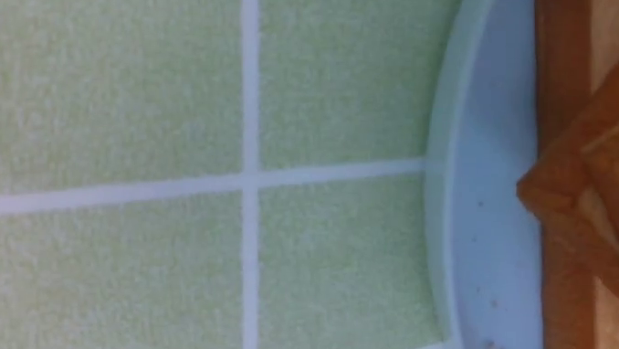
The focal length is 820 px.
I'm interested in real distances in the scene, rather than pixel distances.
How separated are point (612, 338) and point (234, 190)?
8.3 cm

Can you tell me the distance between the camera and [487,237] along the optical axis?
0.521ft

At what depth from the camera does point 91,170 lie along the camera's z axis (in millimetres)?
130

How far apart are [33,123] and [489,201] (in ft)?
0.27

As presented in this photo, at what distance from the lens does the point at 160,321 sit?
0.457ft

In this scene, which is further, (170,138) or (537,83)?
(537,83)

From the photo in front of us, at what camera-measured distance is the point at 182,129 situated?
135mm

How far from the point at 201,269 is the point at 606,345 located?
0.273 feet

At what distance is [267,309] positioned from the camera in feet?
0.48

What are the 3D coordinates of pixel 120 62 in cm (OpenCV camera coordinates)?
(-2.8, -1.7, 12.9)

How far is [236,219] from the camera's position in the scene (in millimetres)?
142

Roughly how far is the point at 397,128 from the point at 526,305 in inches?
1.94

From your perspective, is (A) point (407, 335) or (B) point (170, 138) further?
(A) point (407, 335)

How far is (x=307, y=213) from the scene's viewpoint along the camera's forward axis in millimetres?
147

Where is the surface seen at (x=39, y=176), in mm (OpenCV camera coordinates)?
(-39, 0, 127)

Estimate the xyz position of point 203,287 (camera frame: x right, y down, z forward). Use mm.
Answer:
(-17, 19, 142)

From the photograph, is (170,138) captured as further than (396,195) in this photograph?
No

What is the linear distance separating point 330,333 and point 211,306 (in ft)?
0.08

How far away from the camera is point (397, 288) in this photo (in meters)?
0.16

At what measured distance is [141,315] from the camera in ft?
0.45

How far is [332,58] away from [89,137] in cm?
4.2
